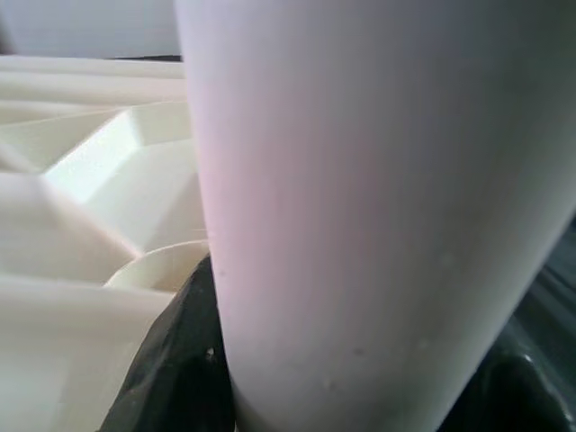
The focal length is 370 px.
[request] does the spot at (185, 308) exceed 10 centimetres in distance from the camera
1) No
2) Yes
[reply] 1
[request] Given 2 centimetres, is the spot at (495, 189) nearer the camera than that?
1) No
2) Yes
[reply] 1
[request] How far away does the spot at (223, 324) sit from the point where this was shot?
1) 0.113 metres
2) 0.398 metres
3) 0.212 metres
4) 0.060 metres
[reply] 4
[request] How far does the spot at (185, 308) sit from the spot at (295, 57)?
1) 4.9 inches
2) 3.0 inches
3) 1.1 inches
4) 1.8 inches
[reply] 4
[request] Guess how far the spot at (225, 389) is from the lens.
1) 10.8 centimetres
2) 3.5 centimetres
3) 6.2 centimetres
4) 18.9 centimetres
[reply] 3
